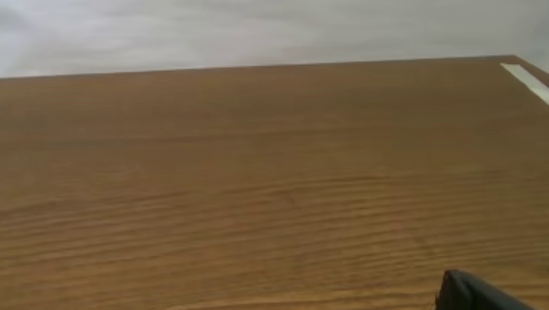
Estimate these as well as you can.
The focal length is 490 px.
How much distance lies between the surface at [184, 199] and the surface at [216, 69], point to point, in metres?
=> 0.279
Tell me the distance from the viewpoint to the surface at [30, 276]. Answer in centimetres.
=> 31.3
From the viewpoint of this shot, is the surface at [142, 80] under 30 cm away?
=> no
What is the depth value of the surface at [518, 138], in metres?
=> 0.552
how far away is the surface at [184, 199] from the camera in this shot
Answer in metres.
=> 0.404
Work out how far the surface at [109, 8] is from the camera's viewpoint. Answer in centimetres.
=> 56.4
